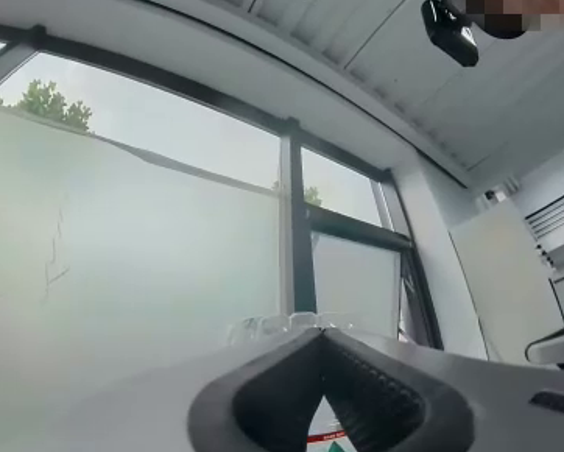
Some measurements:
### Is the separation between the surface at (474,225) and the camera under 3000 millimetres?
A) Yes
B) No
A

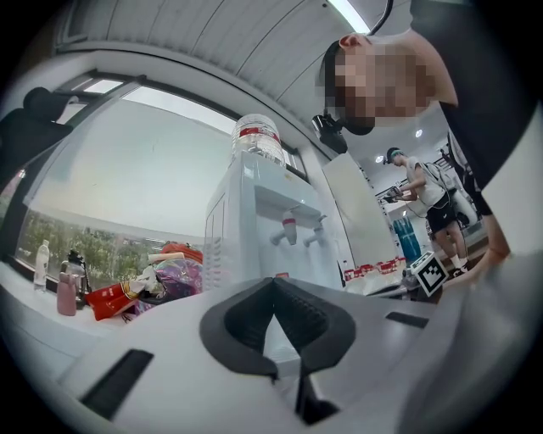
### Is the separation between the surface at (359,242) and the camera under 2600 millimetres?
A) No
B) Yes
B

